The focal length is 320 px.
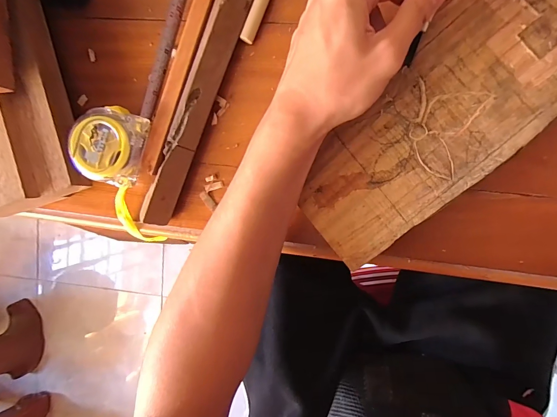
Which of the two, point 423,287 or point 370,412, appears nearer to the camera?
point 370,412

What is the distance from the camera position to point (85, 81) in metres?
0.345

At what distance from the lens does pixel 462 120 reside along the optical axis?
227mm

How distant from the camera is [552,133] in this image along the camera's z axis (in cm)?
24.6

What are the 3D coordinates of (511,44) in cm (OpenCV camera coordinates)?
(16.6, -11.7, 21.7)

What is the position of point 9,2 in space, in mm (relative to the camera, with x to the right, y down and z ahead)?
(-238, -185, 311)

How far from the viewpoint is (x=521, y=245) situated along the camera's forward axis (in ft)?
0.835

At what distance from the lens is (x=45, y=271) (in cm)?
139.0

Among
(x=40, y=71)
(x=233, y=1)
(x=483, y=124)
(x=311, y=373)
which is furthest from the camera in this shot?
(x=311, y=373)

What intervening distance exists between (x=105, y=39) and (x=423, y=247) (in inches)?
14.51

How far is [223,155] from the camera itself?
31.5 centimetres

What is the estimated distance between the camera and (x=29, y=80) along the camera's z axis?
319mm

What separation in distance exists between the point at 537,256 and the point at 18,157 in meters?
0.469

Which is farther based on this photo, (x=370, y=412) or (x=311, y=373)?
(x=311, y=373)

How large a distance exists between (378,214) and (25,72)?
0.342 meters

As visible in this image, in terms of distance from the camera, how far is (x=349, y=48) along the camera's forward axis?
0.190m

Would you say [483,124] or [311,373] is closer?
[483,124]

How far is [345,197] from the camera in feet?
0.829

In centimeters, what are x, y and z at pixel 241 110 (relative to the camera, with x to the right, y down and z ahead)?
(-3.4, -9.4, 31.2)

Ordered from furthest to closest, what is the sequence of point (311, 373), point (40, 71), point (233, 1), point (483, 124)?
point (311, 373) → point (40, 71) → point (233, 1) → point (483, 124)

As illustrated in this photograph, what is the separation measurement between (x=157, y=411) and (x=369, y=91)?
0.263 meters

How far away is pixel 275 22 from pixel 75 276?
4.360 feet
